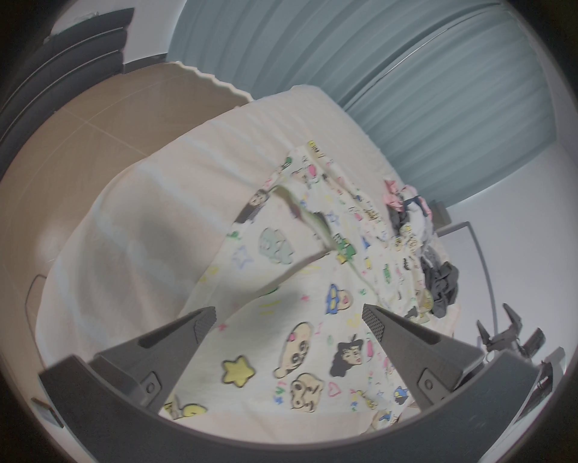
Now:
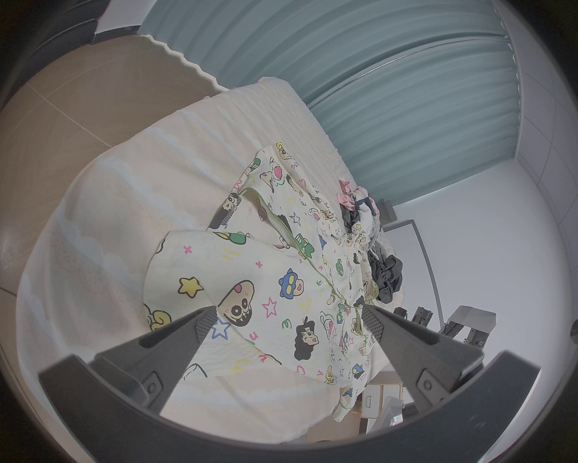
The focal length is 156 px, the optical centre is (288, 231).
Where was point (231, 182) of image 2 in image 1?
[260, 180]
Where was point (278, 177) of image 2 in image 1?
[313, 176]
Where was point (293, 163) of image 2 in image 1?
[329, 160]
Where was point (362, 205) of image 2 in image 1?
[411, 205]
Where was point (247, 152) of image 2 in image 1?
[277, 152]
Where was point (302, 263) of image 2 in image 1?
[343, 267]
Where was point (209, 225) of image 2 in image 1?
[235, 220]
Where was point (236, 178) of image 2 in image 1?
[265, 177]
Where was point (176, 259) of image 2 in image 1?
[197, 250]
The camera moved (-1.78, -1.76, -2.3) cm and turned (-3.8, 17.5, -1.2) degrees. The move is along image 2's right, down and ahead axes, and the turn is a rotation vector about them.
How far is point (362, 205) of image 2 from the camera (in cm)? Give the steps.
Match in image 1: (411, 205)
Lens distortion: too large to triangulate
Estimated depth ≈ 61.0 cm
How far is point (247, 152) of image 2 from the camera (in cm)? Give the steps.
Match in image 1: (277, 152)
Lens distortion: too large to triangulate
Estimated depth ≈ 26.4 cm
